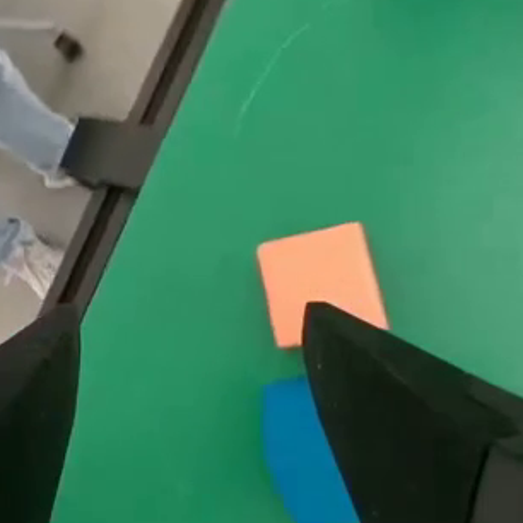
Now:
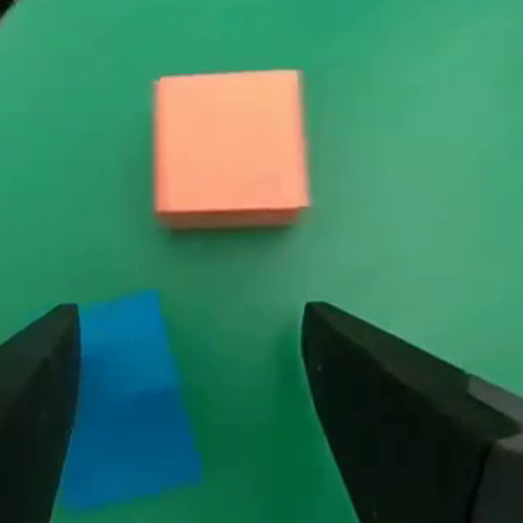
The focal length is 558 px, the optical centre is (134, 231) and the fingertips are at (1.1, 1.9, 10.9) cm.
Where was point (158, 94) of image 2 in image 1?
[260, 255]
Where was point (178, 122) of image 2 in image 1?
[279, 274]
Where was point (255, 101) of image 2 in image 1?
[333, 249]
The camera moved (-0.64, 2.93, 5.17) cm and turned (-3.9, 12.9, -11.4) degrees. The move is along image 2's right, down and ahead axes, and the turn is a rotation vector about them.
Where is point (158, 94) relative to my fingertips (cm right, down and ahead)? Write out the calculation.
Same point in image 1: (260, 255)
Lens distortion: small
With the camera's turn undone = (260, 255) rotated by (3.9, -12.9, 11.4) degrees = (130, 228)
Disparity in y = 228 - 94 = 134 px
Pixels from centre = 228 - 231 = -3 px
Depth = (focal length * move down - pixels from centre * move ahead) / disparity = (558 * 2.93 - (-3) * 5.17) / 134 = (1634.94 - (-15.51)) / 134 = 1650.45 / 134 = 12.3 cm
Right of the camera = (x - centre x) * depth / focal length = (158 - 134) * 12.3 / 558 = 0.5 cm
Down from the camera = (y - centre y) * depth / focal length = (94 - 231) * 12.3 / 558 = -3.0 cm
Offset = (right, down, depth) - fingertips = (0.5, -3.0, 12.3) - (1.1, 1.9, 10.9) = (-0.6, -4.9, 1.4) cm
Would closing now pinch that exact spot? no
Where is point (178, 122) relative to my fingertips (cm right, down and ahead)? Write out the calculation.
Same point in image 1: (279, 274)
Lens distortion: small
With the camera's turn undone = (279, 274) rotated by (3.9, -12.9, 11.4) degrees = (144, 250)
Disparity in y = 250 - 122 = 128 px
Pixels from centre = 250 - 231 = 19 px
Depth = (focal length * move down - pixels from centre * move ahead) / disparity = (558 * 2.93 - 19 * 5.17) / 128 = (1634.94 - 98.23) / 128 = 1536.71 / 128 = 12.0 cm
Right of the camera = (x - centre x) * depth / focal length = (178 - 134) * 12.0 / 558 = 0.9 cm
Down from the camera = (y - centre y) * depth / focal length = (122 - 231) * 12.0 / 558 = -2.3 cm
Offset = (right, down, depth) - fingertips = (0.9, -2.3, 12.0) - (1.1, 1.9, 10.9) = (-0.2, -4.2, 1.1) cm
Would closing now pinch that exact spot? no
